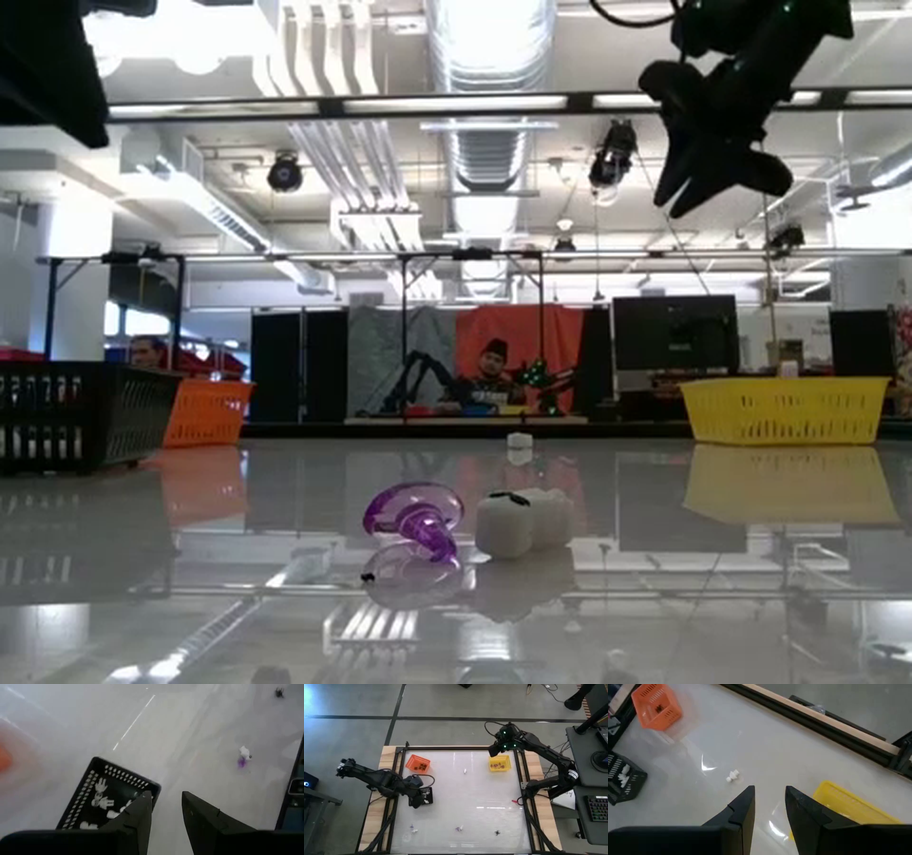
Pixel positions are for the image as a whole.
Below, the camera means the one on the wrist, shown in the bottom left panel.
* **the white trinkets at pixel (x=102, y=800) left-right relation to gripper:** Left.
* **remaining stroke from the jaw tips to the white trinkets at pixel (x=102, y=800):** 12.7 cm.
